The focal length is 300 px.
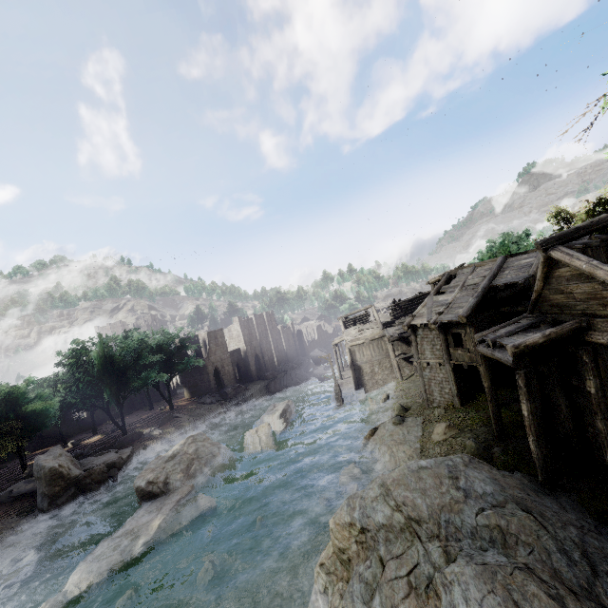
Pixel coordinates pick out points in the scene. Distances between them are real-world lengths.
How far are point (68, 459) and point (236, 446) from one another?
538 inches

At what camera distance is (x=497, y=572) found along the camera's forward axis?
255 inches

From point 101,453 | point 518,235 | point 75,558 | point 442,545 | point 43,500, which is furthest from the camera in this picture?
point 518,235

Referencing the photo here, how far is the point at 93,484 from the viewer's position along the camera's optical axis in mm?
23484

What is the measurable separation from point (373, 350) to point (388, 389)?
5.35m

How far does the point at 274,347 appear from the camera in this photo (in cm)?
6638

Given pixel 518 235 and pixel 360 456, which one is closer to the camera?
pixel 360 456

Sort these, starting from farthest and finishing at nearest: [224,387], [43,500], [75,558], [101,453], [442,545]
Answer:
1. [224,387]
2. [101,453]
3. [43,500]
4. [75,558]
5. [442,545]

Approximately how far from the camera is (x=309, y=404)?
3903cm

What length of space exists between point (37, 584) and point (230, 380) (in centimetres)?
3686

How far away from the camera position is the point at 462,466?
10383 mm

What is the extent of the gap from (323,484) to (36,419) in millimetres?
25993

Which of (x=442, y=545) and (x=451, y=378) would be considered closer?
(x=442, y=545)

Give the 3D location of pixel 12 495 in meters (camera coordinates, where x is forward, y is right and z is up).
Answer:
(23.23, -22.25, -14.63)

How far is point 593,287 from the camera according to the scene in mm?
8953

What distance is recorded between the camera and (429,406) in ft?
73.3

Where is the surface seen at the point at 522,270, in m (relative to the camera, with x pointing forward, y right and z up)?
(18.12, 13.00, 2.01)

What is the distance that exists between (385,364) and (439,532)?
95.9ft

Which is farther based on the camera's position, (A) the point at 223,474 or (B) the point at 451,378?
(A) the point at 223,474

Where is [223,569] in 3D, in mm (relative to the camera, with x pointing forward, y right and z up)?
(14078, -3718, -12296)

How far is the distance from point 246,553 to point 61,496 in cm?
1662

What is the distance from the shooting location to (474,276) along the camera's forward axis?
21.1 m

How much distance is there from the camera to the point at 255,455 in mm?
26844
